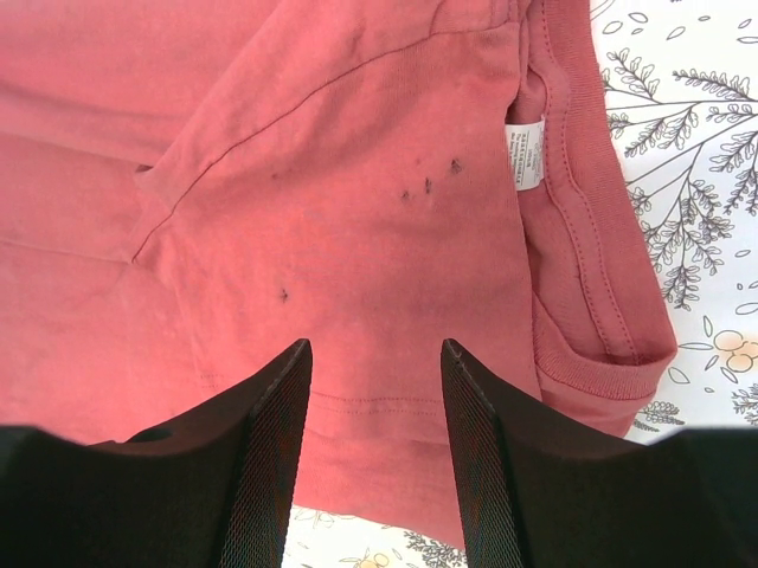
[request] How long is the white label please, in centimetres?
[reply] 2.5 cm
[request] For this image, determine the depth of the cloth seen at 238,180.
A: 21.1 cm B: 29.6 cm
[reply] A
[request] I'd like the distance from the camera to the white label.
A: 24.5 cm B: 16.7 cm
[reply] B
